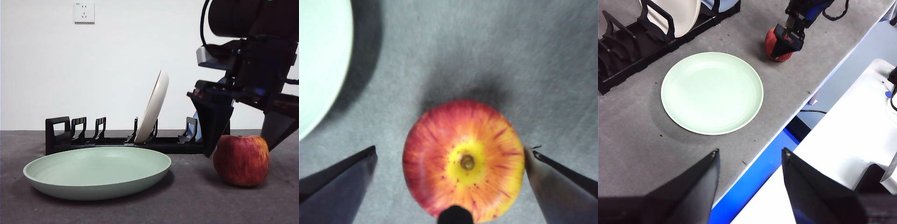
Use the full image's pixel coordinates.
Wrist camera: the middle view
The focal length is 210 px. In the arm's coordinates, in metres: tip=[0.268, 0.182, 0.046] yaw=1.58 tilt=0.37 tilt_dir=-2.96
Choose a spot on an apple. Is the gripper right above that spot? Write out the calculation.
Apple: pixel (465, 160)
Spot straight below the gripper: (452, 152)
Error right in the image ≈ 0.008 m
Error up in the image ≈ 0.001 m
Image right, in the arm's axes = (cos(yaw), sin(yaw)) = (cos(1.58), sin(1.58)) = (-0.009, 1.000)
Image up, in the arm's axes = (-sin(yaw), cos(yaw)) = (-1.000, -0.009)
Move = error right × image right + error up × image up = 0.008 × (-0.009, 1.000) + 0.001 × (-1.000, -0.009) = (-0.001, 0.008) m
Target = tip + move = (0.268, 0.182) + (-0.001, 0.008) = (0.267, 0.190) m
Distance to move = √((-0.001)² + 0.008²) = 0.008 m
Lined up (within 0.02 m)? 0.008 < 0.02, so yes
